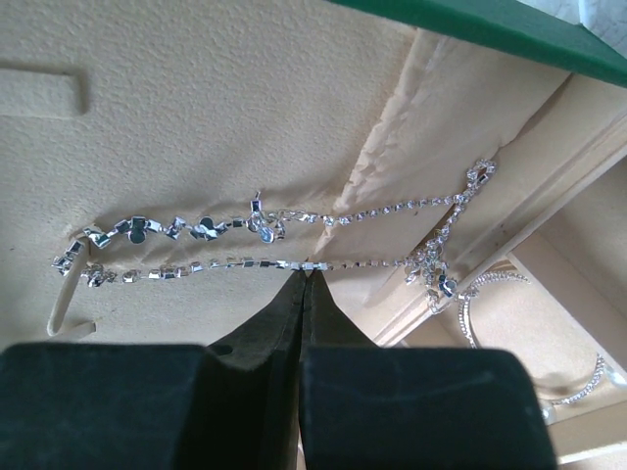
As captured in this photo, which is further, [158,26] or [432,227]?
[432,227]

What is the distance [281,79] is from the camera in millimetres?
77

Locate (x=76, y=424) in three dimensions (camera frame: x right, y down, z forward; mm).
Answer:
(-19, 15, 30)

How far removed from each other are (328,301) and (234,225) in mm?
34

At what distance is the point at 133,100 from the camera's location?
6.9cm

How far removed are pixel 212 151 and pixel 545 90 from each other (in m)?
0.09

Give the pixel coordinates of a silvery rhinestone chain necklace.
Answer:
(208, 227)

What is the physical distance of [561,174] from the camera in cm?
11.7

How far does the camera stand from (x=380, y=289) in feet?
0.58

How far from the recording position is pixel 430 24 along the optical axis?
0.06m

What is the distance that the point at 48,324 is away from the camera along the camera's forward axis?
0.10 m

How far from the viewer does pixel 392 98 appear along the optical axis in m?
0.09

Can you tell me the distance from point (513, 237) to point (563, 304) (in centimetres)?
3.6

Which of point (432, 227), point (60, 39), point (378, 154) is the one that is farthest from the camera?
point (432, 227)

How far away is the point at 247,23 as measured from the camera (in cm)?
6.5

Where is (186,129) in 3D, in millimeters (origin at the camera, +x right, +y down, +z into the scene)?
(-27, -21, 77)

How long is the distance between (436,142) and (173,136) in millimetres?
71

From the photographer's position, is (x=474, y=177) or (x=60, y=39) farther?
(x=474, y=177)
